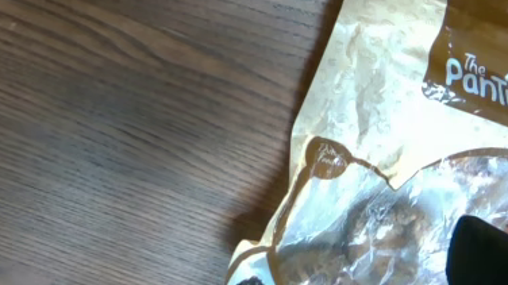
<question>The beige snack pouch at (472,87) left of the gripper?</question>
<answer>No</answer>
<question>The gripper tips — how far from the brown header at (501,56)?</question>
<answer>Close to 174mm.</answer>
